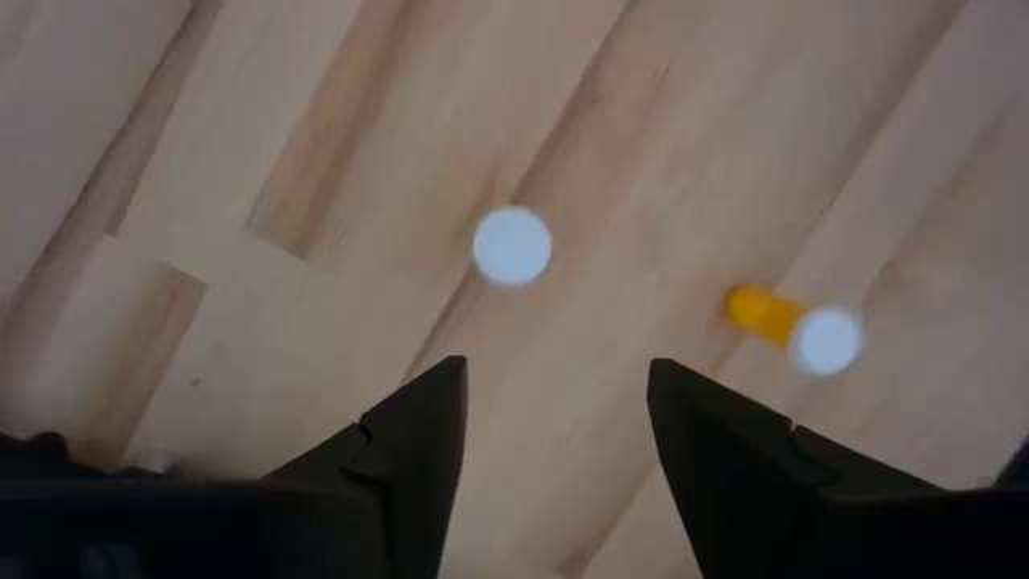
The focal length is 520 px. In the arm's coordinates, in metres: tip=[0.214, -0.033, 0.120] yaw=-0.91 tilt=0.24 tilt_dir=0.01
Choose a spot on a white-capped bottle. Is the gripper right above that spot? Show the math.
White-capped bottle: pixel (512, 246)
Spot straight below the gripper: (497, 290)
Offset right in the picture ≈ -0.001 m
Offset up in the picture ≈ 0.025 m
Picture right, in the arm's axes = (cos(yaw), sin(yaw)) = (cos(-0.91), sin(-0.91)) = (0.614, -0.790)
Picture up, in the arm's axes = (-sin(yaw), cos(yaw)) = (0.790, 0.614)
Move = offset right * picture right + offset up * picture up = -0.001 * (0.614, -0.790) + 0.025 * (0.790, 0.614) = (0.019, 0.016) m
New position = tip + move = (0.214, -0.033) + (0.019, 0.016) = (0.233, -0.017) m
Distance to move = sqrt(0.019^2 + 0.016^2) = 0.025 m
Lined up (within 0.02 m)? 0.025 >= 0.02, so no
